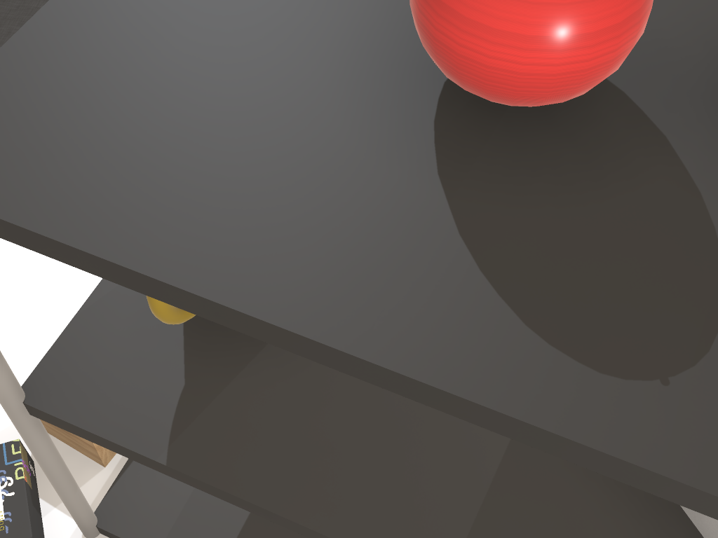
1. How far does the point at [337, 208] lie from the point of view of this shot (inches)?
That's 12.1 inches.
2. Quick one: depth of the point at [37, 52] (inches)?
13.8 inches from the camera.
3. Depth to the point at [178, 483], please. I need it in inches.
Estimated at 23.4 inches.
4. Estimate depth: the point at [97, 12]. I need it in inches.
Around 14.4 inches.
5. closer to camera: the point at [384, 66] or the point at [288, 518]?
The point at [384, 66] is nearer.
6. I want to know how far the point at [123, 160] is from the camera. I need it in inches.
Around 12.6 inches.
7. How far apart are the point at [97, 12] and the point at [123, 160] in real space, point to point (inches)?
It's about 3.3 inches.
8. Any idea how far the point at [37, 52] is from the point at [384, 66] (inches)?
Best guess: 5.2 inches.
